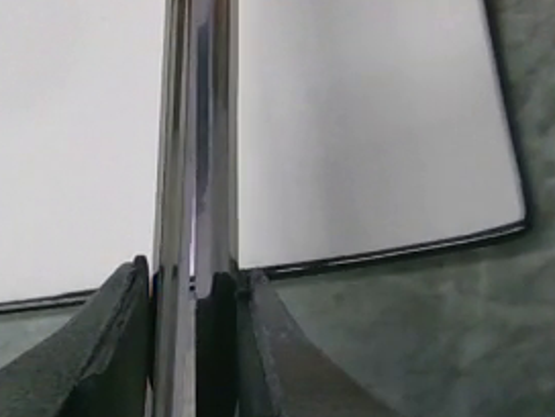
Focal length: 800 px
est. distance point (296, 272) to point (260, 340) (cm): 11.6
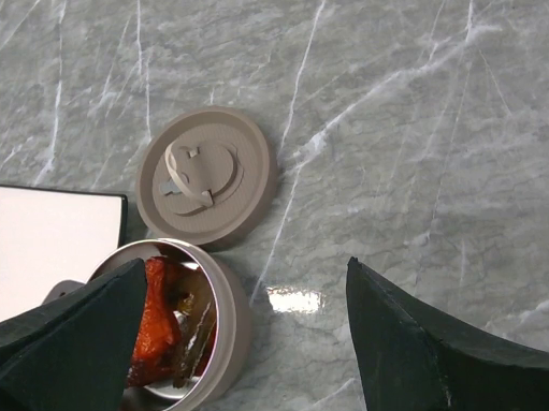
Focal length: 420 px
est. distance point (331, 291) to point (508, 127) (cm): 15.9
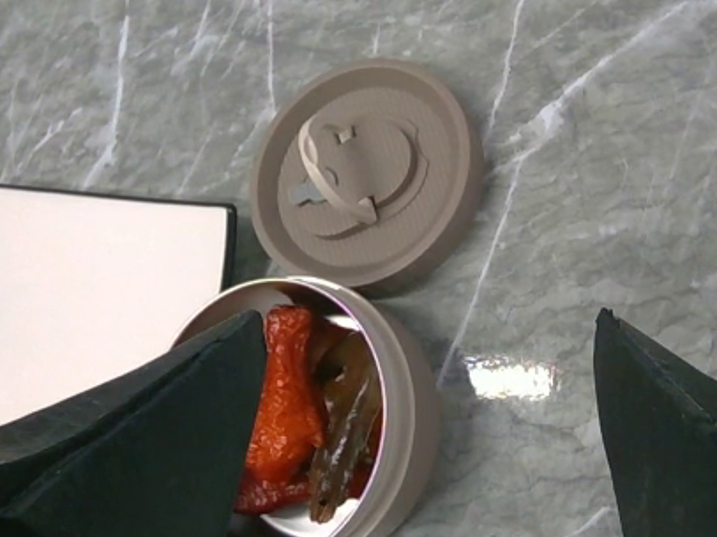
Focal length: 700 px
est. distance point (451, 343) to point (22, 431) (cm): 22.8
